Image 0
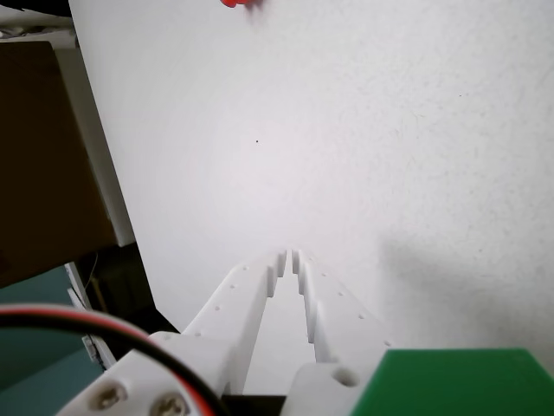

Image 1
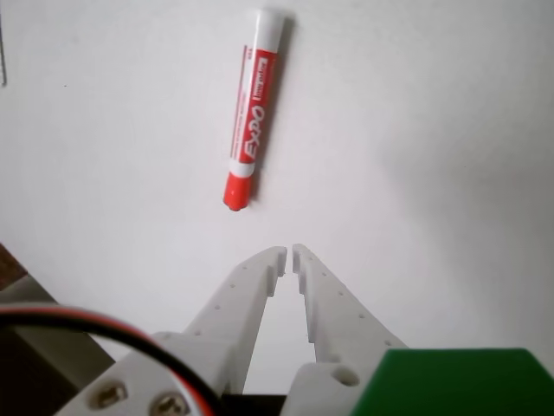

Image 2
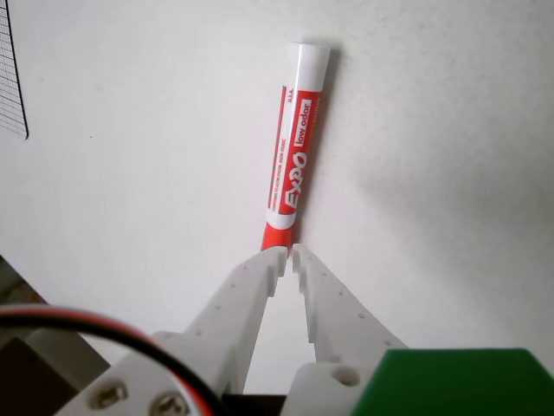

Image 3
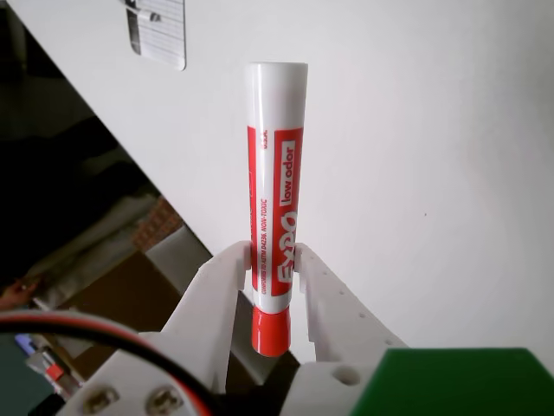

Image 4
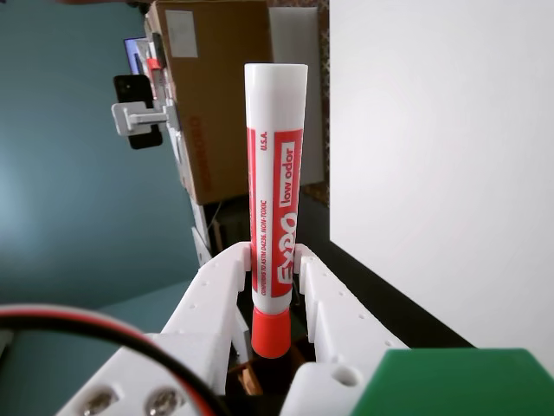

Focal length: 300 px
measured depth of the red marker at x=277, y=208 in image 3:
12.5 cm
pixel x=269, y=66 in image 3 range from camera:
10.0 cm
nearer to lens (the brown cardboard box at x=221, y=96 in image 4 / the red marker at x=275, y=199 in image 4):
The red marker
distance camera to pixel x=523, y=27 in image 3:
16.4 cm
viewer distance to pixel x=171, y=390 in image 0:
6.3 cm
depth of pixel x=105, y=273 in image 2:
26.4 cm
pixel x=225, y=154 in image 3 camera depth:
33.4 cm
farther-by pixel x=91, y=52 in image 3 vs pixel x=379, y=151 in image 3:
11.9 cm
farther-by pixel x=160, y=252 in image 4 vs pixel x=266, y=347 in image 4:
368.2 cm
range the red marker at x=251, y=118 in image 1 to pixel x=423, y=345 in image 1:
20.0 cm
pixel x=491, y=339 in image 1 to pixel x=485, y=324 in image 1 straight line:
1.4 cm
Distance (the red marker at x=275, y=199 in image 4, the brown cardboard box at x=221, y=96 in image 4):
67.7 cm
